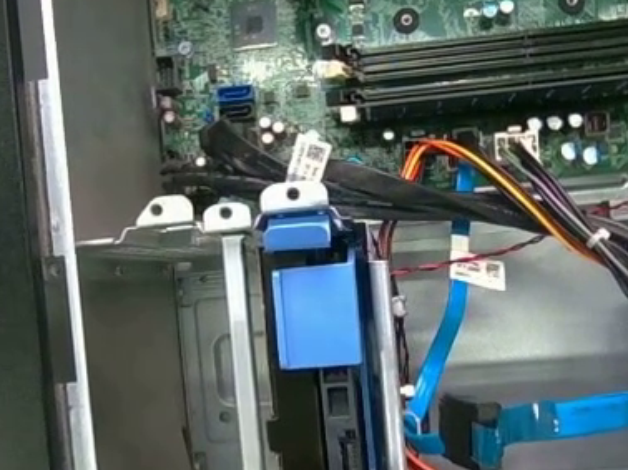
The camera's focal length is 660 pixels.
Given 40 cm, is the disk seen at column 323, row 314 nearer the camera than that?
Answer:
yes
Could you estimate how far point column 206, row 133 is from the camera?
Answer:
27.9 cm
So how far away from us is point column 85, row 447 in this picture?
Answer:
16.2 cm
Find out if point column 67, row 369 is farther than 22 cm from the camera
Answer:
no
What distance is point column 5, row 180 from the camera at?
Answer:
16.1 cm
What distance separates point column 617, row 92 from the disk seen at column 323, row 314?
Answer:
19.5 cm
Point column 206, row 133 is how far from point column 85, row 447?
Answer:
15.1 cm
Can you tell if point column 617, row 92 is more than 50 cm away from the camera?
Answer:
no
